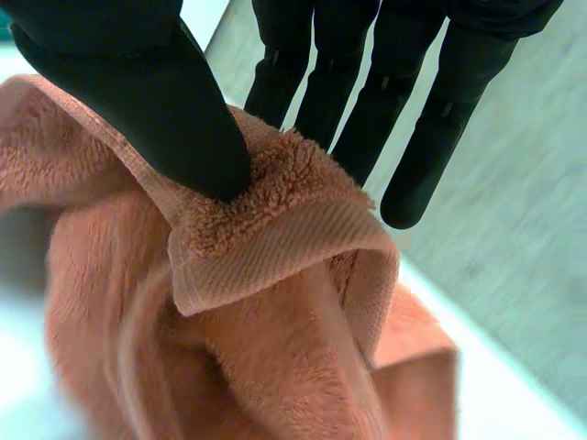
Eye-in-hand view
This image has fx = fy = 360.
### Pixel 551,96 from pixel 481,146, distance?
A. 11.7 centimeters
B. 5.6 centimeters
A.

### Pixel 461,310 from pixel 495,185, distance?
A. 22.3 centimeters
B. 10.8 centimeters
A.

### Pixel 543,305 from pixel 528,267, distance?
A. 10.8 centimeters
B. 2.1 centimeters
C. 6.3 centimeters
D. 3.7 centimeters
C.

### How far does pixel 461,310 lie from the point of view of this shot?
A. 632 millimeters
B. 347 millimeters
A.

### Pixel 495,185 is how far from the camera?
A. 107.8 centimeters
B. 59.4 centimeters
B.

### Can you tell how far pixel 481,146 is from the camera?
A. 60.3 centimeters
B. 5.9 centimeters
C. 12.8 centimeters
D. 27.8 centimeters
A.

